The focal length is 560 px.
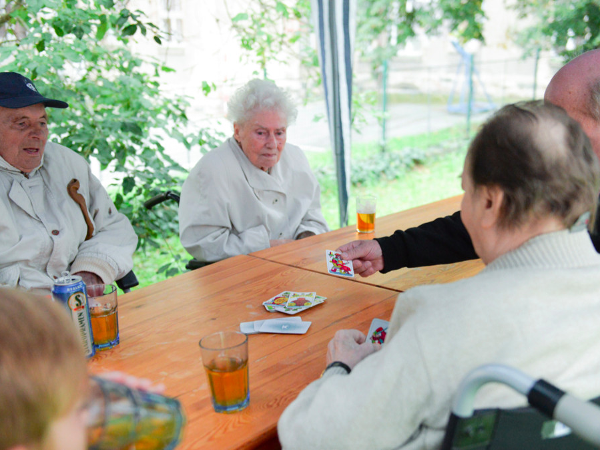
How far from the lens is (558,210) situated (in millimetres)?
1038

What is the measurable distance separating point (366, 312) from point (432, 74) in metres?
13.2

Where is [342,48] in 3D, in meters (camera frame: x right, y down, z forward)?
(0.29, -1.21, 3.85)

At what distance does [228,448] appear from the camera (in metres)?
1.19

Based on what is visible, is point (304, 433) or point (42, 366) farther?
point (304, 433)

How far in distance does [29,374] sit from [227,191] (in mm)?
2325

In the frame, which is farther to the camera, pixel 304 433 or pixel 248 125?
pixel 248 125

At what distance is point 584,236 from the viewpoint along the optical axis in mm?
1062

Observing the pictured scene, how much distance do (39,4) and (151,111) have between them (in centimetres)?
98

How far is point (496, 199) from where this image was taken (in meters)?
1.07

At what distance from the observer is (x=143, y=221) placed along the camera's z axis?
4.11 meters

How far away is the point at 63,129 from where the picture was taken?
3.61m

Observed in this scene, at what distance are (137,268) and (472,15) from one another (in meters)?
7.45

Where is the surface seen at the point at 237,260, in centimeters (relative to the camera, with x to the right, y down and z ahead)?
(-27, 15, 247)

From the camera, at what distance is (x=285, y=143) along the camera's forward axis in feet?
10.8

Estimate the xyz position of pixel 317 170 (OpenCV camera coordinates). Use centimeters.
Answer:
(26, -79, 823)

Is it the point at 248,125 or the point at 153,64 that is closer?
the point at 248,125

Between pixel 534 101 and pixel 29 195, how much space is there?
211cm

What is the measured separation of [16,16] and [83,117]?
0.68 metres

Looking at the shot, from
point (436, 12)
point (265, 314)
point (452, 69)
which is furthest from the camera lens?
point (452, 69)

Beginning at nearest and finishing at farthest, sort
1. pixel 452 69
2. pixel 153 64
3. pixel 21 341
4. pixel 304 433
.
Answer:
1. pixel 21 341
2. pixel 304 433
3. pixel 153 64
4. pixel 452 69

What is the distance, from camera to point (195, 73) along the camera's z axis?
6939 millimetres

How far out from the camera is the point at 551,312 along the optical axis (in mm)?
949
